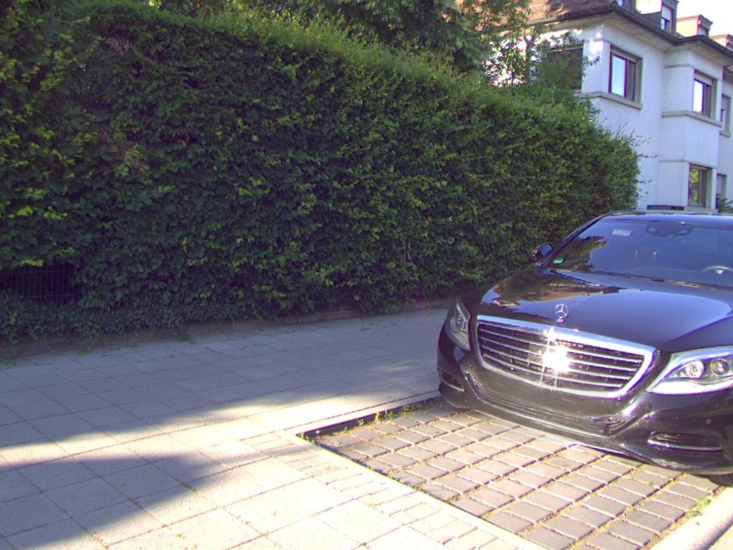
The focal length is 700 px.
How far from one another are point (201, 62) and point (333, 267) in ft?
8.25

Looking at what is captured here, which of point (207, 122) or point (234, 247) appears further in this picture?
point (234, 247)

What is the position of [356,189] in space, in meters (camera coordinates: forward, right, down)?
(7.84, -0.13, -0.92)

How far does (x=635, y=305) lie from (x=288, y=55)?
4.01m

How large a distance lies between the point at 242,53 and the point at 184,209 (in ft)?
5.09

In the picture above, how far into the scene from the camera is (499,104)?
10.2 metres

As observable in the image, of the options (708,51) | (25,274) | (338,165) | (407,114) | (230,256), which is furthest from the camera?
(708,51)

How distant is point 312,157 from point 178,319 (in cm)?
211

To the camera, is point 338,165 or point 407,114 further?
point 407,114

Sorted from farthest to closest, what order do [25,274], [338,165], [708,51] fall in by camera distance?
[708,51], [338,165], [25,274]

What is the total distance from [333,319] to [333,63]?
107 inches

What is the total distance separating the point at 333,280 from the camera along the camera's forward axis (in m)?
7.97

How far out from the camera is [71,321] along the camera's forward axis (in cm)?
567

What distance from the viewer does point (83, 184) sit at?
557 centimetres

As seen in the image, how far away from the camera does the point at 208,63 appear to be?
6.14 m

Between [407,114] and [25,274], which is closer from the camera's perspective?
[25,274]

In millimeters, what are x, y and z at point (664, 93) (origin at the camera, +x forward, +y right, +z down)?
(24111, 9561, -5726)

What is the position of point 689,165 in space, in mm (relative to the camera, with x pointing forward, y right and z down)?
(24153, 10234, -3467)

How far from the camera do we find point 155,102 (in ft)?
19.3

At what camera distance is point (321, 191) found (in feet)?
24.5

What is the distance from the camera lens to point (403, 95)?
8.20 meters

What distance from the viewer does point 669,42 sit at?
2390 cm

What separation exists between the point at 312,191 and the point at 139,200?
201 centimetres
